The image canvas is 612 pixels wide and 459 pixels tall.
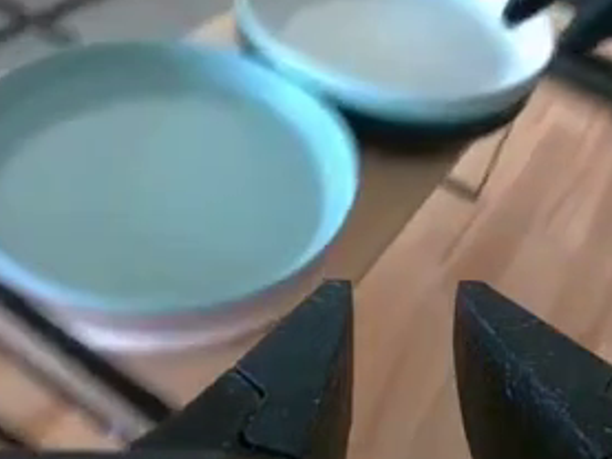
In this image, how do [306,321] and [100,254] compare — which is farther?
[100,254]

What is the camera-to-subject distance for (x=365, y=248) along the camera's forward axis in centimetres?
37.2

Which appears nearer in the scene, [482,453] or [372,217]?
[482,453]

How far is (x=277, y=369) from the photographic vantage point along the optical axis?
0.251ft

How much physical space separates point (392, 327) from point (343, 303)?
1.426ft

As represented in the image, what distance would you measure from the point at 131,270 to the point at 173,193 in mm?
57

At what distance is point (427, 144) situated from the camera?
0.430 metres

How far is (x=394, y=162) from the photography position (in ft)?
1.379

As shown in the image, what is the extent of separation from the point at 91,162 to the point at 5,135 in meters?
0.041

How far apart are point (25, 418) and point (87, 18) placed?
6.453 feet

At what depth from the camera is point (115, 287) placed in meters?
0.307

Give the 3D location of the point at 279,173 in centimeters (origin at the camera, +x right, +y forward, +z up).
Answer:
(-1.3, 37.7, 3.0)

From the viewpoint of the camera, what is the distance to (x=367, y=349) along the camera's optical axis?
0.505m

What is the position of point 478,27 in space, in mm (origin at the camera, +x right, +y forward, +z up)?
(118, 477, 138)

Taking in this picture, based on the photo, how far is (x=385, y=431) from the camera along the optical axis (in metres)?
0.463

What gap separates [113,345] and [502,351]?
0.794 ft

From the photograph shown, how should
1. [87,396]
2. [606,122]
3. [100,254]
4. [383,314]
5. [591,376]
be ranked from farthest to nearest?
[606,122]
[383,314]
[100,254]
[87,396]
[591,376]

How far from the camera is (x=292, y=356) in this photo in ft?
0.261

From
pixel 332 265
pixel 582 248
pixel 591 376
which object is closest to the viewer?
pixel 591 376

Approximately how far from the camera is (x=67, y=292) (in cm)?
26.9

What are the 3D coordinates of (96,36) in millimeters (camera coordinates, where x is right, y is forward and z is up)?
(-619, 2124, 574)

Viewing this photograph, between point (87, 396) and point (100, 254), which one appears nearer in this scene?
point (87, 396)

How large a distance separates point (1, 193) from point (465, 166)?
0.447 m
